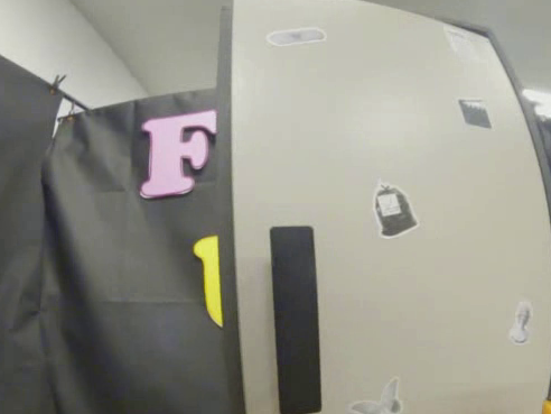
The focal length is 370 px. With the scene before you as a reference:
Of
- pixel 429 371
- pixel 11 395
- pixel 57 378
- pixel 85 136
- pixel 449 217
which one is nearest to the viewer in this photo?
pixel 429 371

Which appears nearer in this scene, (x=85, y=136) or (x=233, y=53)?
(x=233, y=53)

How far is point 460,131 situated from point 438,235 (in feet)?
0.498

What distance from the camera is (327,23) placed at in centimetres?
42.4

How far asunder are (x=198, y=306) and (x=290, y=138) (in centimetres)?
70.6

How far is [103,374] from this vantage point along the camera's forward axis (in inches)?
31.42

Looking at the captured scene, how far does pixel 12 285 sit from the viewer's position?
2.543 feet

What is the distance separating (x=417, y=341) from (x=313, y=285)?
0.126 meters

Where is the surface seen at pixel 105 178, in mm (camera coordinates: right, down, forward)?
(-541, -122, 1066)

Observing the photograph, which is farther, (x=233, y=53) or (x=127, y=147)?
(x=127, y=147)

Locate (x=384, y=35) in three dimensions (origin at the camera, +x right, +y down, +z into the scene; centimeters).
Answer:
(14.5, -27.3, 42.3)

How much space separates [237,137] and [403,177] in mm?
176

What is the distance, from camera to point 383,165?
35.9 cm

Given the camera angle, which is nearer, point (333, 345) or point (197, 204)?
point (333, 345)

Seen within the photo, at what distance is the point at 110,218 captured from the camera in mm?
1004

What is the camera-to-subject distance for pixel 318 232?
33.3cm

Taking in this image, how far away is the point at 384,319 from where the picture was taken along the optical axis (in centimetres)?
31.3

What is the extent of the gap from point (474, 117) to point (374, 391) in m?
0.378

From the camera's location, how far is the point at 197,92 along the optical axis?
47.76 inches

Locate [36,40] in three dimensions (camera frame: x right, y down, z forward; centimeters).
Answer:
(-112.8, -99.9, 128.3)

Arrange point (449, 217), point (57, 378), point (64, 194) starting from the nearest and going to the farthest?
point (449, 217)
point (57, 378)
point (64, 194)

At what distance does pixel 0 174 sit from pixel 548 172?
4.023ft

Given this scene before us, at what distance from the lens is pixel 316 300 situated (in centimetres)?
31.0
